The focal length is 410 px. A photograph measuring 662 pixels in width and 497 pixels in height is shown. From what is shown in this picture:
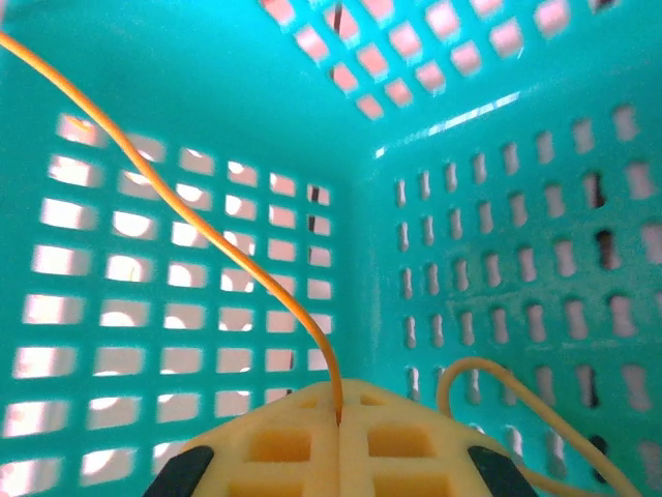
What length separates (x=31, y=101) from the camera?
8.9cm

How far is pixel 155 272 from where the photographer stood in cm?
10.0

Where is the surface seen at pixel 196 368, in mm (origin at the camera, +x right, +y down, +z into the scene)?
(-34, 29, 103)

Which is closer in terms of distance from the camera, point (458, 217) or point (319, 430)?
point (319, 430)

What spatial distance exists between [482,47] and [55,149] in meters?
0.108

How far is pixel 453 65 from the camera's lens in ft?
0.368

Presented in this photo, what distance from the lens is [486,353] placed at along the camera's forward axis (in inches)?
4.26

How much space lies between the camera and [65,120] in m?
0.093

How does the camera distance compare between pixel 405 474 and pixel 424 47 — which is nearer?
pixel 405 474

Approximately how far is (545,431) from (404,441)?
46 millimetres

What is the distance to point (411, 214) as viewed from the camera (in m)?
0.131

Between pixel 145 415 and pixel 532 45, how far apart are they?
131mm

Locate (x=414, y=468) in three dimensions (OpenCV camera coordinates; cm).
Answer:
(1.2, 3.1, 5.8)

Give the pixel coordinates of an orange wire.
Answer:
(203, 225)

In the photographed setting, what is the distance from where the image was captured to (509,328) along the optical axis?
106 millimetres

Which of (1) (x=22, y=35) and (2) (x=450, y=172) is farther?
(2) (x=450, y=172)

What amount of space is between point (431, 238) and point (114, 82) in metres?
0.096

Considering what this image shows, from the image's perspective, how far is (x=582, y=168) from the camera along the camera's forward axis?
0.333ft
